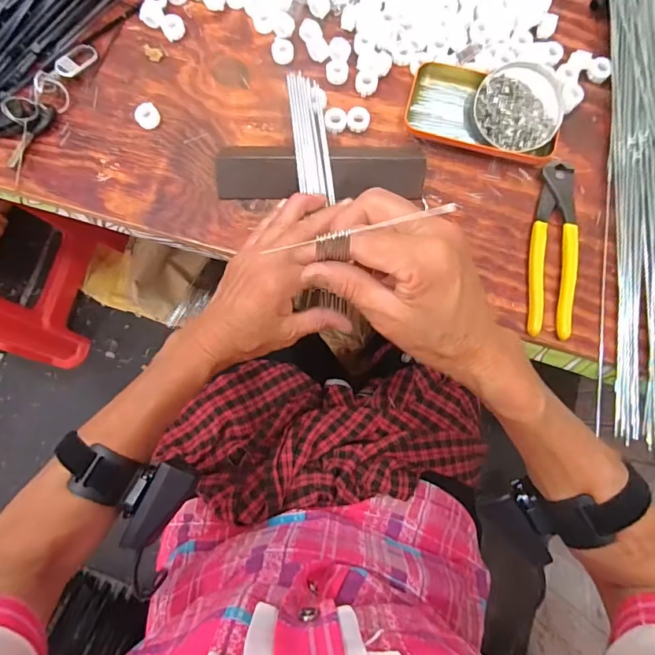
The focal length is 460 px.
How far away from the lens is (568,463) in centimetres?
29.6

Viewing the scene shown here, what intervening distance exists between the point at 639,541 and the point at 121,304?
3.829 ft

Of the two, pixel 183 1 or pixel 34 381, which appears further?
pixel 34 381

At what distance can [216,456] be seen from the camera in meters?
0.537

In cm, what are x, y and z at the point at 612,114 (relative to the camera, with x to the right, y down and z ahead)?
(28.0, -20.9, 44.8)

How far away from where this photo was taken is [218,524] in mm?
523

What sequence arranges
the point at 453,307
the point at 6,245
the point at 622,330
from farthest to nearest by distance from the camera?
the point at 6,245
the point at 622,330
the point at 453,307

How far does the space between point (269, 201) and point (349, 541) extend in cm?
34.7

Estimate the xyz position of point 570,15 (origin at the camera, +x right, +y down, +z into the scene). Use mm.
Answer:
(254, -327, 477)

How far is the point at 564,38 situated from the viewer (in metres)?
0.479

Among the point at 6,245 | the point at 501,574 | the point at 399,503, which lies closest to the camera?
the point at 399,503

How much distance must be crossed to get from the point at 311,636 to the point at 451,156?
0.417m

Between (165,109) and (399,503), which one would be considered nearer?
(165,109)

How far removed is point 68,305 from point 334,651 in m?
1.014

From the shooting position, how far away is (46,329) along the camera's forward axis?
1.020 metres

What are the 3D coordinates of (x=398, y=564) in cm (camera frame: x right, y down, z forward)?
(7.0, 23.4, 45.0)

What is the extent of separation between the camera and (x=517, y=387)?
28.3cm

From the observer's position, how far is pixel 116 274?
3.846ft

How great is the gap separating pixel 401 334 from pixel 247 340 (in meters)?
0.149

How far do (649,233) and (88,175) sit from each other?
1.757 feet

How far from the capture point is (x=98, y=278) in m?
1.158

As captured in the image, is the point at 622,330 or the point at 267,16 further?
the point at 267,16

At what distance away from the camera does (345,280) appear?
0.912 ft
